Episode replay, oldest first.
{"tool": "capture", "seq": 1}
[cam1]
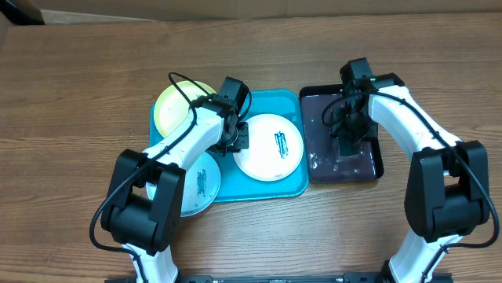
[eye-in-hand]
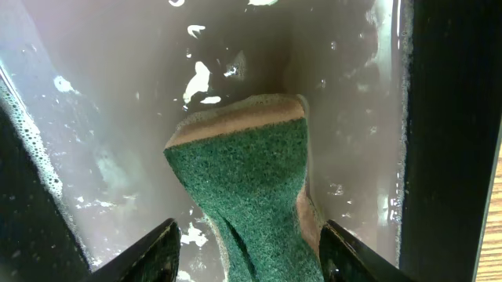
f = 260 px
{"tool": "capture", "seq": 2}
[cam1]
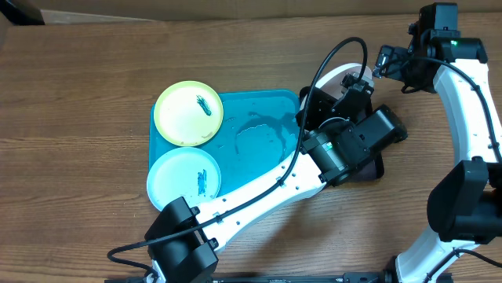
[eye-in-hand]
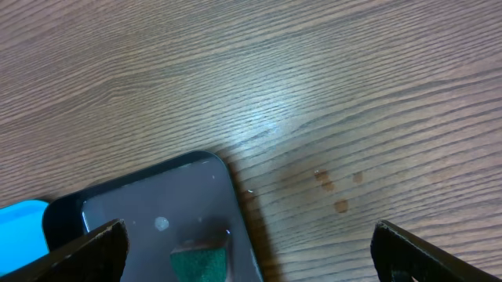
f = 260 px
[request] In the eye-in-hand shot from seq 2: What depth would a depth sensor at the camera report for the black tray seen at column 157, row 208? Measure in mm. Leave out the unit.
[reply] 260
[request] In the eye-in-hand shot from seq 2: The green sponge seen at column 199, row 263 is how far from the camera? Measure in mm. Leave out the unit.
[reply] 228
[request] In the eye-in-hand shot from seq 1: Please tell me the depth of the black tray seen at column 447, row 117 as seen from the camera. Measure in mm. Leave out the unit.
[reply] 91
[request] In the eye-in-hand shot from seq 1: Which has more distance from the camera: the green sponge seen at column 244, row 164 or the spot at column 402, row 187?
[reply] spot at column 402, row 187
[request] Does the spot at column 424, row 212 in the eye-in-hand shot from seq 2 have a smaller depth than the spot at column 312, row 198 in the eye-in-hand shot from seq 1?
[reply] No
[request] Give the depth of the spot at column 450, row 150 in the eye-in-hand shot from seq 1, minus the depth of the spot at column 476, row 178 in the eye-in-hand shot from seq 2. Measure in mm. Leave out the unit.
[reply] -134
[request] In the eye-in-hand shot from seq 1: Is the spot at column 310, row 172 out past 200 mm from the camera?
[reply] No
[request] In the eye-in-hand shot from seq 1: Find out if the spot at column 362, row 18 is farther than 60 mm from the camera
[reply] Yes
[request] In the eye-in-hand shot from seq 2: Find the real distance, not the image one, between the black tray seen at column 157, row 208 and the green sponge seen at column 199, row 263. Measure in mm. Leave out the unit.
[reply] 71
